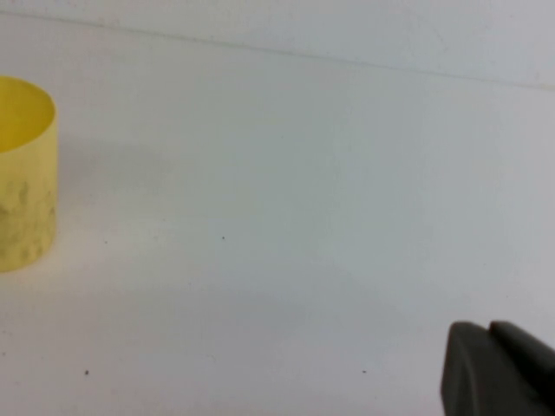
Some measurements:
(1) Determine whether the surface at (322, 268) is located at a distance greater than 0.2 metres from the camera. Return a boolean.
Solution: True
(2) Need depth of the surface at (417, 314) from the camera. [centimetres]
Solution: 31.8 centimetres
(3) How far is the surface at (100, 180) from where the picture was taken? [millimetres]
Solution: 362 millimetres
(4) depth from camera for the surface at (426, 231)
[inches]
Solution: 14.9 inches
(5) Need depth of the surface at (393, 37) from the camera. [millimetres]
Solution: 564 millimetres
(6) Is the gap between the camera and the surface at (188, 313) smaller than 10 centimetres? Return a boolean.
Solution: False
